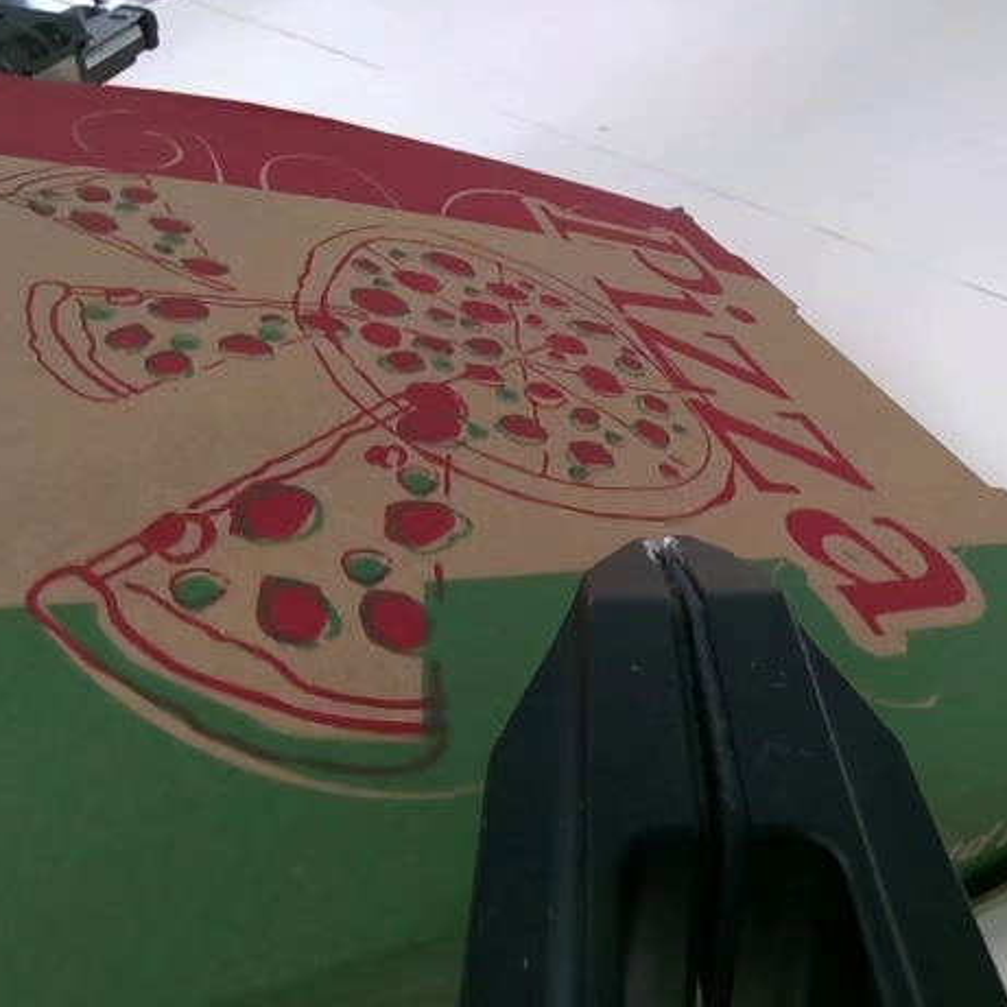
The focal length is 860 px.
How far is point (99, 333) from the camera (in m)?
0.12
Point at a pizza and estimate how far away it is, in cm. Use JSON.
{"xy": [523, 385], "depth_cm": 15.4}
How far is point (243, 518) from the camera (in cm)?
10.7
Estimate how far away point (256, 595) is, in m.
0.10
